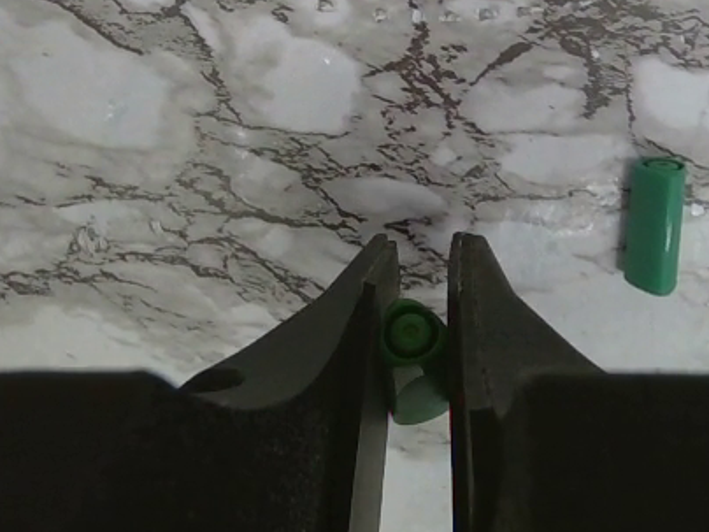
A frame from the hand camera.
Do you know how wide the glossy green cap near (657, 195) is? 0.5 inches
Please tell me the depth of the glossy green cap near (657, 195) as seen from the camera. 6.1 inches
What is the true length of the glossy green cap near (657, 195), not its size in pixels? 1.2 inches
